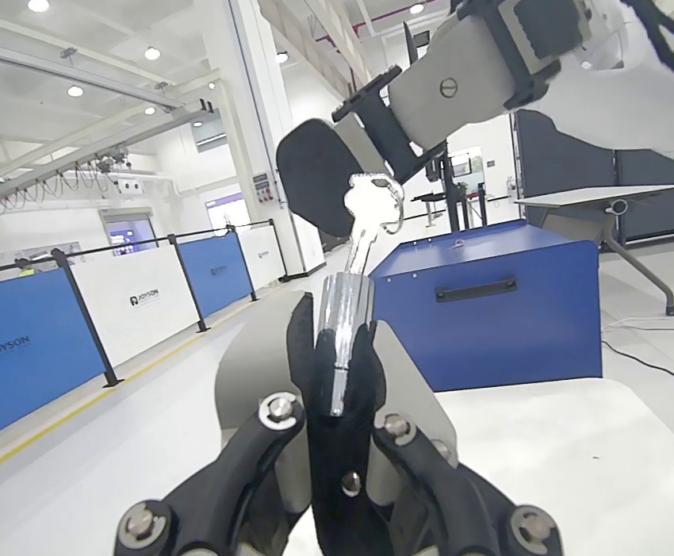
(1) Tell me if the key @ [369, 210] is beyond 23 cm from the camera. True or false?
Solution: False.
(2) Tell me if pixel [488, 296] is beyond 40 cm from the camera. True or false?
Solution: True.
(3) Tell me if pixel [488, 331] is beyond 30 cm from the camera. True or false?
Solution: True.
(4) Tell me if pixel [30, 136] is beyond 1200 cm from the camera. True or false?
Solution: False.
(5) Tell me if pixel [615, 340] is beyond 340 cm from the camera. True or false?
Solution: False.
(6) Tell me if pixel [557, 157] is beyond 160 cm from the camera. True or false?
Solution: True.
